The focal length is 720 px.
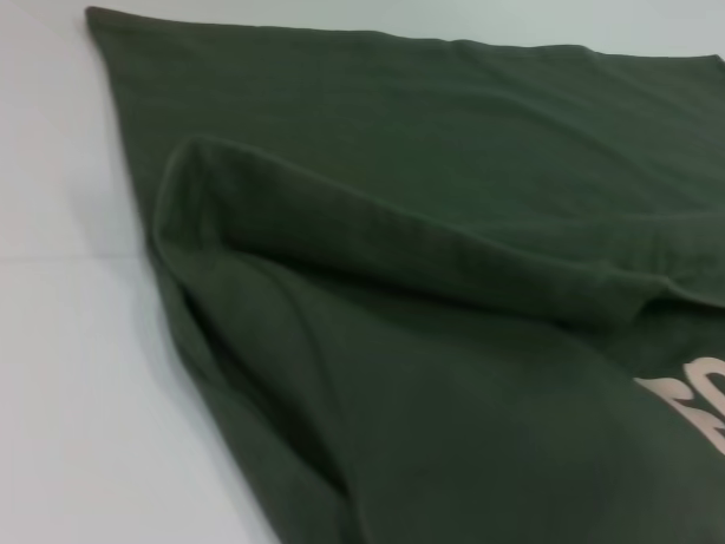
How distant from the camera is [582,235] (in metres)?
0.346

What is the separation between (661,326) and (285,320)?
0.562 ft

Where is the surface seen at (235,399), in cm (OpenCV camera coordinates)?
(-4.1, 4.2, 23.5)

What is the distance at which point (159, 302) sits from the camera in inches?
10.33

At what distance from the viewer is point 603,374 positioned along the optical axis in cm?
28.5

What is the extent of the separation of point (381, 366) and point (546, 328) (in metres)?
0.082

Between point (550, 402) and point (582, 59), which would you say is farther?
point (582, 59)

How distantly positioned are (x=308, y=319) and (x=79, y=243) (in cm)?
9.3

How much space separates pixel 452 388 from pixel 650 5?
60.1 cm

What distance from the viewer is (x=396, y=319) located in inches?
11.01

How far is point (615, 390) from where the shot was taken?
0.279 meters

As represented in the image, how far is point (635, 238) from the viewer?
35.7 cm

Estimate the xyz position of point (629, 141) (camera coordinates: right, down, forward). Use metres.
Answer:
(0.168, -0.083, 0.457)

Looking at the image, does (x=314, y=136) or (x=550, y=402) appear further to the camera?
(x=314, y=136)

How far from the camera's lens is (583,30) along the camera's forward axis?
608 millimetres

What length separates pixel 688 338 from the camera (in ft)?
1.046

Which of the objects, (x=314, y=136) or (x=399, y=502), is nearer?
(x=399, y=502)

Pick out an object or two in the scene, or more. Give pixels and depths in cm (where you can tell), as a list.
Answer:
- lettering [700, 415]: 28.2 cm
- shirt [461, 246]
